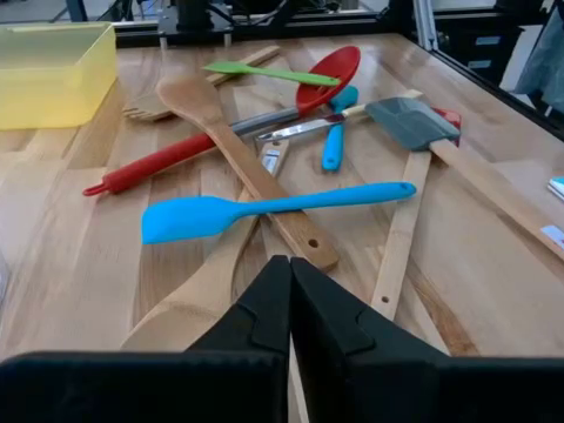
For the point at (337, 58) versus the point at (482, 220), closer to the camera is the point at (482, 220).
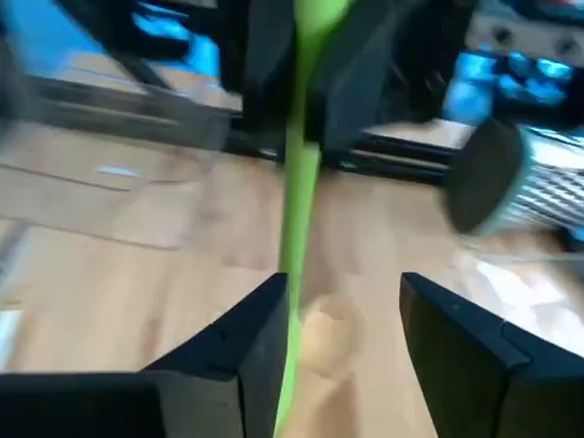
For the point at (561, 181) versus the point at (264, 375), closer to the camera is the point at (264, 375).
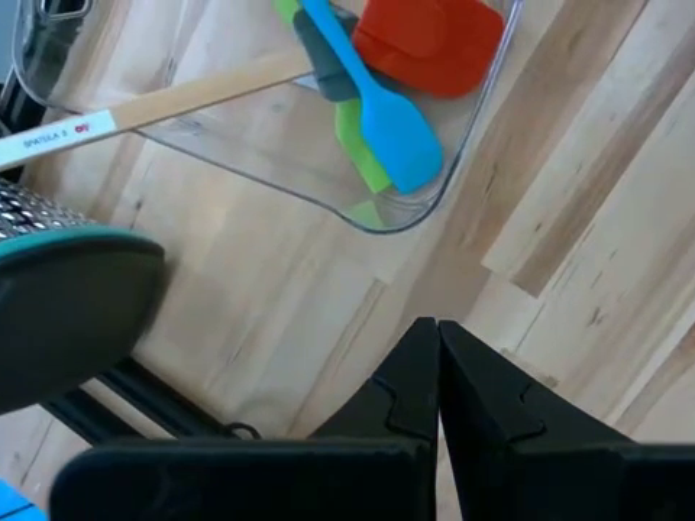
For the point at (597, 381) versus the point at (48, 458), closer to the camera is the point at (597, 381).
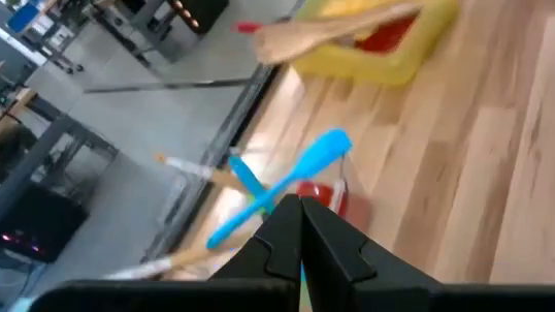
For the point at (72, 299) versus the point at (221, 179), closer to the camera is the point at (72, 299).
